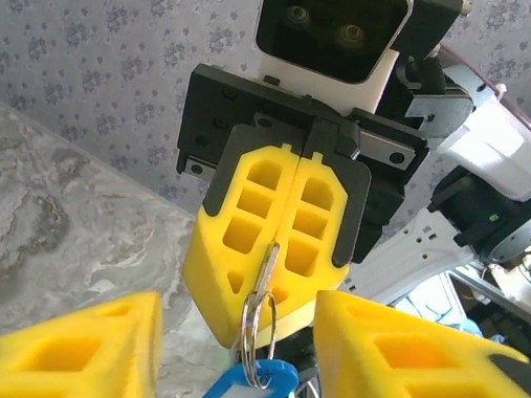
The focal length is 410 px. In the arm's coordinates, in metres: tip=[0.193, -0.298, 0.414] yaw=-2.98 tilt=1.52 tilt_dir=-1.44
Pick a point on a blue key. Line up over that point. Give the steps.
Blue key: at (253, 391)
Where the gripper would land: below the picture
Gap right in the picture: about 0.021 m
Gap up in the picture: about 0.004 m
Picture right, in the arm's axes = (cos(yaw), sin(yaw)) = (cos(-2.98), sin(-2.98)) = (-0.987, -0.161)
Picture up, in the arm's axes = (-sin(yaw), cos(yaw)) = (0.161, -0.987)
Move = gap right * picture right + gap up * picture up = 0.021 * (-0.987, -0.161) + 0.004 * (0.161, -0.987) = (-0.020, -0.007) m
New position = tip + move = (0.193, -0.298) + (-0.020, -0.007) = (0.173, -0.305) m
Distance to move = sqrt((-0.020)^2 + (-0.007)^2) = 0.021 m
Lined up to begin with (within 0.02 m)? 0.021 >= 0.02, so no
